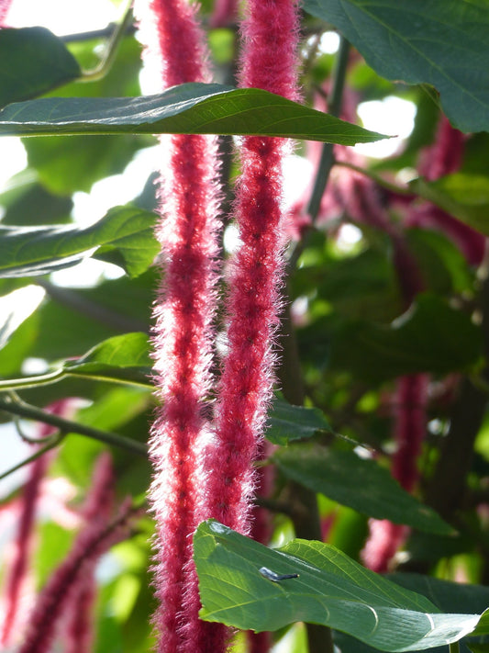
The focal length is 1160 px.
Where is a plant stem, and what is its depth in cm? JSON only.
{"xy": [326, 152], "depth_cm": 77.4}
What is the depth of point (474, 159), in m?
1.12
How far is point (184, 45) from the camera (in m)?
0.56
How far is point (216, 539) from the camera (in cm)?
48.5
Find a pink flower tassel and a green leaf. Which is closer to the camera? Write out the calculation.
Pink flower tassel: at (400, 469), depth ~ 79.5 cm
Green leaf: at (359, 492), depth ~ 69.3 cm
Comparison: 69.3 < 79.5
Closer to the camera: green leaf
